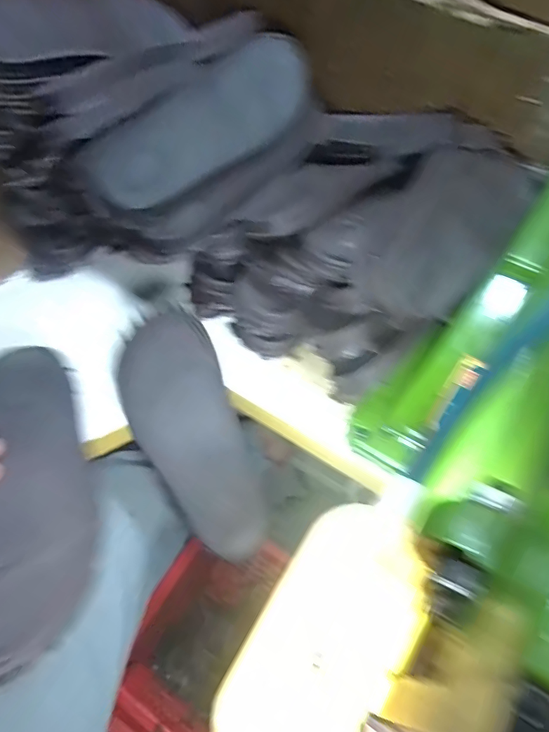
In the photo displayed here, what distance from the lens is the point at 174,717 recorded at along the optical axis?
820 millimetres

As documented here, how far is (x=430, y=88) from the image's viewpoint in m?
0.550

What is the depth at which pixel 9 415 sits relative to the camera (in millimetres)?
357

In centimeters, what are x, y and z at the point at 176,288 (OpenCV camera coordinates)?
(-11.2, -8.9, 54.4)

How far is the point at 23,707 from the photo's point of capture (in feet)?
1.419

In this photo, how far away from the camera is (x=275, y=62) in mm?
499

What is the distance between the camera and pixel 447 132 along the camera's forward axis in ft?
1.624

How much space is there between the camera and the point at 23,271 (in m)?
0.539

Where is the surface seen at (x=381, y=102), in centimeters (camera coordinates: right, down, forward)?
(12.6, -31.1, 56.1)

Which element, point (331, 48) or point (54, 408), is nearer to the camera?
point (54, 408)

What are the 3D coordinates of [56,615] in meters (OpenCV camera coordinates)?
(-0.127, 0.146, 0.278)

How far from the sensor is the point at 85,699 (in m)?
0.460

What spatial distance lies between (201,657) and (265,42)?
3.123 ft

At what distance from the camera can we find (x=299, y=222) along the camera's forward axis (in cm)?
43.7

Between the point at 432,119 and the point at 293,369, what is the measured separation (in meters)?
0.309

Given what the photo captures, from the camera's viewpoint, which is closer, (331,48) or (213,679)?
(331,48)

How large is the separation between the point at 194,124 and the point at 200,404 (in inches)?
11.37

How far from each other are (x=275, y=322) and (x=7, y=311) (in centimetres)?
28.2

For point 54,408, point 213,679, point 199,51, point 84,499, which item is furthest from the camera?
point 213,679

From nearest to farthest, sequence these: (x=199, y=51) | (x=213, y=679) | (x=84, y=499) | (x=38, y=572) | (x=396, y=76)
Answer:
(x=38, y=572) < (x=84, y=499) < (x=199, y=51) < (x=396, y=76) < (x=213, y=679)

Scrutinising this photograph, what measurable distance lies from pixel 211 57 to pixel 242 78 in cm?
3.7

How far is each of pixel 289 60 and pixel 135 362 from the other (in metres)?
0.354

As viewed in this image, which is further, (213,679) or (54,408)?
(213,679)
